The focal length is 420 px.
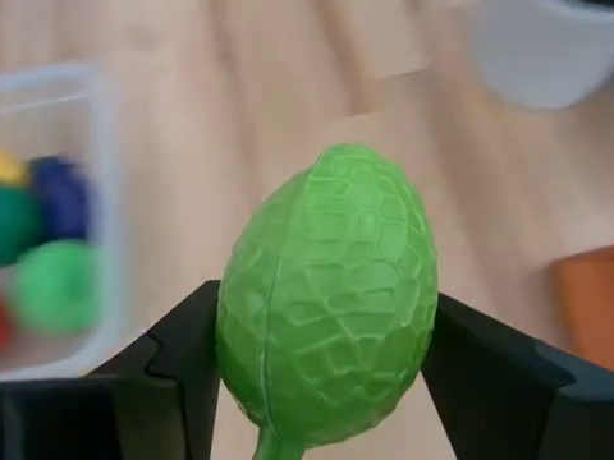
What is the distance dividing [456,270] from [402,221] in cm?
18.3

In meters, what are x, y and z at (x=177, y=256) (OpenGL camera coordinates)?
(-0.081, -0.016, -0.253)

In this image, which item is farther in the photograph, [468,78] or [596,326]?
[468,78]

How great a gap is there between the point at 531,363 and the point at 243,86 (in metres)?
0.278

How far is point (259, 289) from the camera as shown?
78mm

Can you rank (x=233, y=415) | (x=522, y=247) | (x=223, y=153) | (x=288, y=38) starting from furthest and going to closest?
1. (x=288, y=38)
2. (x=223, y=153)
3. (x=522, y=247)
4. (x=233, y=415)

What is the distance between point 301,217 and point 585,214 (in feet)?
0.832

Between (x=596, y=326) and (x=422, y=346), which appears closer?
(x=422, y=346)

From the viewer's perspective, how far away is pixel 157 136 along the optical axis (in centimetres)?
28.6

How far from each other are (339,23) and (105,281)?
0.258 metres

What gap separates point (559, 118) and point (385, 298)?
27.9 cm

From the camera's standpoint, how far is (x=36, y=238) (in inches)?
8.65

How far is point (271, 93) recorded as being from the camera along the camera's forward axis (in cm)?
29.9

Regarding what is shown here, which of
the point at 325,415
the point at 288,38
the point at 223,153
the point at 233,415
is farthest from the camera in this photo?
the point at 288,38

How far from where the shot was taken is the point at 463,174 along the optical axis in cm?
27.5

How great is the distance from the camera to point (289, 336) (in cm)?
7.5

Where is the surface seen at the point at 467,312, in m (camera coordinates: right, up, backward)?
(0.035, -0.018, -0.092)

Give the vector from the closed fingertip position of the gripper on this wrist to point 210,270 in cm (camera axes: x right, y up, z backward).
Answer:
(-6.2, -0.5, -14.1)

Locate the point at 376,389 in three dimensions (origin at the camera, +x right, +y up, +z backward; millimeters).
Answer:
(13, -30, -78)

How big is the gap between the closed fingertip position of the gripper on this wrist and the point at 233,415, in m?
0.145

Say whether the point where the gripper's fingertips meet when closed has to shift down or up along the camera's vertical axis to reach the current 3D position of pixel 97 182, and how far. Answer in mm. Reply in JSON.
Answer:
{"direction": "up", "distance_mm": 43}

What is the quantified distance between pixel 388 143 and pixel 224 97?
0.121 m

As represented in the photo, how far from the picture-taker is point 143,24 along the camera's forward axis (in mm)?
325

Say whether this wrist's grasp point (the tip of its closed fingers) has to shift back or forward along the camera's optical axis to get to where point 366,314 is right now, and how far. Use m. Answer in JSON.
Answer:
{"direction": "back", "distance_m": 0.033}

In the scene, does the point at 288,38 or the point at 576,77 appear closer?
the point at 576,77

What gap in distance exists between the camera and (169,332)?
7.4cm

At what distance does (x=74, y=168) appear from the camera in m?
0.240
